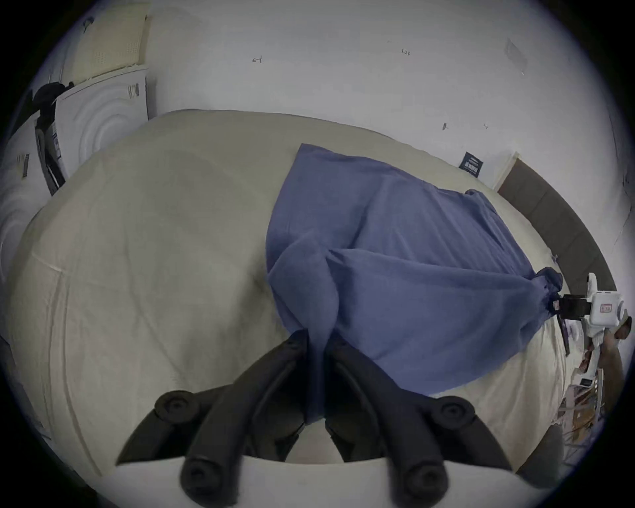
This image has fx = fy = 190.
Input: What is the distance between the camera and the surface at x=260, y=108, in millimetres? Answer in JSON.
Output: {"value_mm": 697}
Input: please estimate depth for the surface at x=344, y=114
(in millimetres) Answer in JSON.
Output: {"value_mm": 721}
Input: Between the surface at x=260, y=108 and the surface at x=220, y=159, what's the distance, in millimetres? Answer in JSON.
Output: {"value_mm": 709}
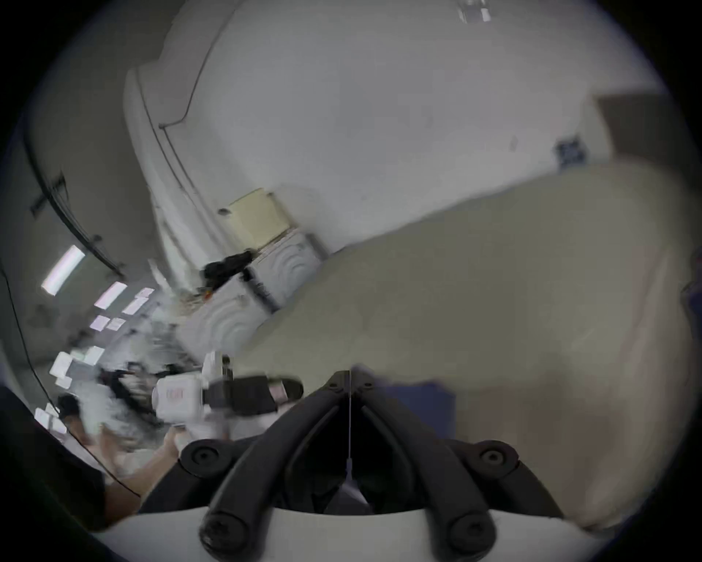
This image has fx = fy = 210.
Input: What is the distance between the camera and the surface at x=323, y=137, in millimetres? Answer in JSON.
Output: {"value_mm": 1138}
Input: please estimate depth for the surface at x=184, y=237
(in millimetres) Answer in JSON.
Output: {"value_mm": 1872}
Input: Between the surface at x=323, y=137 and the surface at x=287, y=394, what's the distance, in millimetres? Answer in JSON.
Output: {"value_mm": 1419}
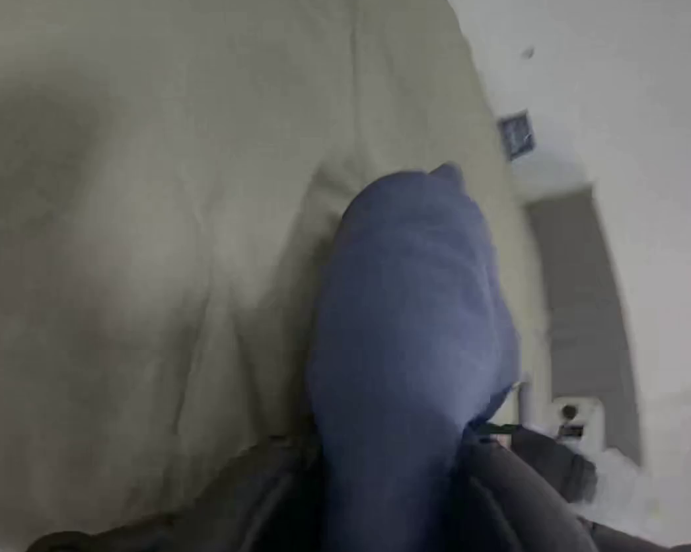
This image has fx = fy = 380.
Input: What is the distance between the camera and the surface at x=652, y=435, in millimetres? Answer in JSON.
Output: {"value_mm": 3554}
Input: please estimate depth for the surface at x=645, y=85
(in millimetres) Answer in JSON.
Output: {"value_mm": 894}
Input: Between the surface at x=534, y=197 and the surface at x=488, y=72, what's the distance, in millimetres? Answer in JSON.
Output: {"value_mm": 549}
